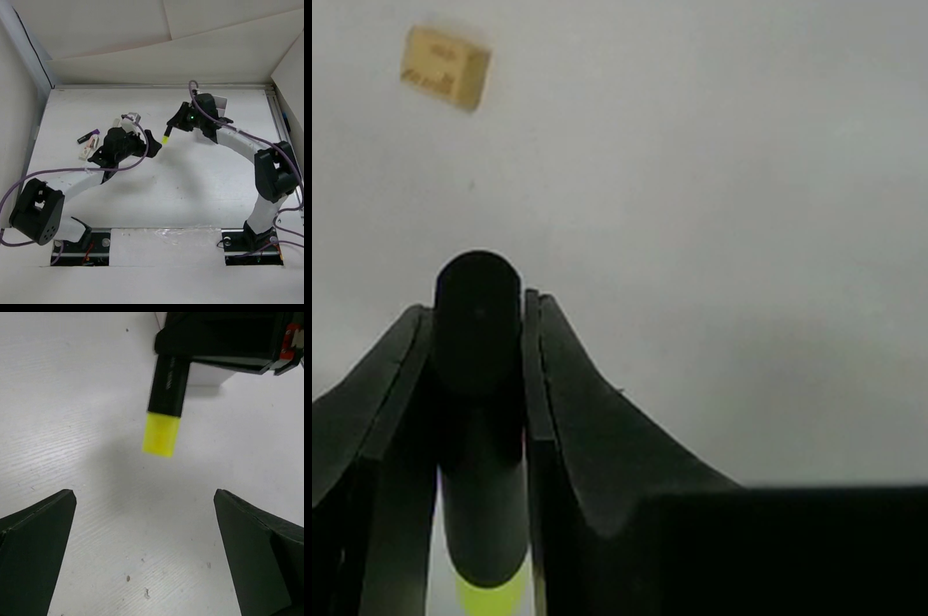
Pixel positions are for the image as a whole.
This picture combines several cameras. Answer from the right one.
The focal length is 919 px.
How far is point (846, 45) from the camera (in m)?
0.241
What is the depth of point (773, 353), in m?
0.262
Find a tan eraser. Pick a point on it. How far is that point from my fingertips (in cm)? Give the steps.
Where the fingertips would meet: pixel (482, 318), depth ≈ 14.9 cm
Tan eraser: pixel (444, 65), depth ≈ 32.8 cm
Forward = object depth − fingertip depth = 32.8 − 14.9 = 17.9 cm
Right of the fingertips ≈ -2.0 cm
Down from the fingertips ≈ -6.7 cm
Distance = √(forward² + right² + down²) = √(17.9² + (-2.0)² + (-6.7)²) = 19.2 cm
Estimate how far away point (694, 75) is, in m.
0.273
